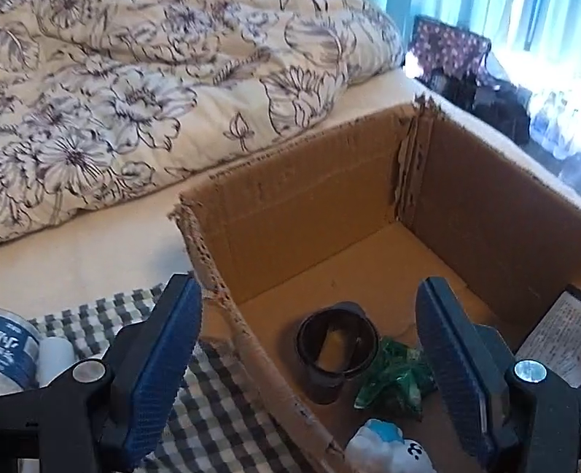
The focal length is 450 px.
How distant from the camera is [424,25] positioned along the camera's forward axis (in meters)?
1.69

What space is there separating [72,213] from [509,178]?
0.43m

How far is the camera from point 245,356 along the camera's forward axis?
8.95 inches

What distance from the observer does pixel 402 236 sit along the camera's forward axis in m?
0.43

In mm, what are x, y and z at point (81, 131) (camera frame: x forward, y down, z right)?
(454, -110, -235)

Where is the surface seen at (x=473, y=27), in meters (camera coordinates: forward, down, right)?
(1.819, -0.960, 0.865)

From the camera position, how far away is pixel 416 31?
170.9cm

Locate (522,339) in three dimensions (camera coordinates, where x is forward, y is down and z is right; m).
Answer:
(0.345, 0.095, 0.197)

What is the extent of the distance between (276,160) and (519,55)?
213.1cm

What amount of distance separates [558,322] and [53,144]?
495 mm

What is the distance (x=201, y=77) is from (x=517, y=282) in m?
0.42

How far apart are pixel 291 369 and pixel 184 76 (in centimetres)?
37.0

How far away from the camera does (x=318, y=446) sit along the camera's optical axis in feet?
0.61

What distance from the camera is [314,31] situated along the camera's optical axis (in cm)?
51.2

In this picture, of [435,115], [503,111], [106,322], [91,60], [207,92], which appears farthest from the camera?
[503,111]

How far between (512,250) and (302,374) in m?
0.19

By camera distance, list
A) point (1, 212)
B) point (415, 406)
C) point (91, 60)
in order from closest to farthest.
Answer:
point (415, 406) < point (1, 212) < point (91, 60)

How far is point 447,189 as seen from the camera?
36.4 cm

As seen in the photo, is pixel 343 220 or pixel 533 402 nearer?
pixel 533 402

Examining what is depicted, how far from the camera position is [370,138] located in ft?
1.11

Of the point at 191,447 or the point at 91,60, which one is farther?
the point at 91,60

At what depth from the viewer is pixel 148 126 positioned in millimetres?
468

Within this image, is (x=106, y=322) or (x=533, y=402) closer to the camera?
(x=533, y=402)
